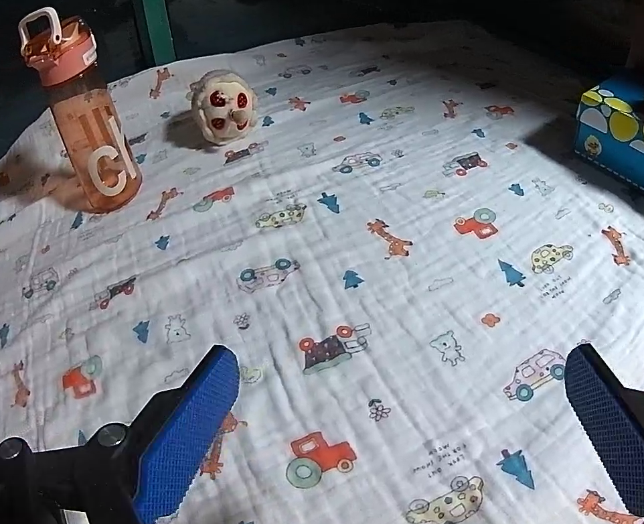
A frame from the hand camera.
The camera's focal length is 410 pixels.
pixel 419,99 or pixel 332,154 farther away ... pixel 419,99
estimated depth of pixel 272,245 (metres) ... 0.371
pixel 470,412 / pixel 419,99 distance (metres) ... 0.433
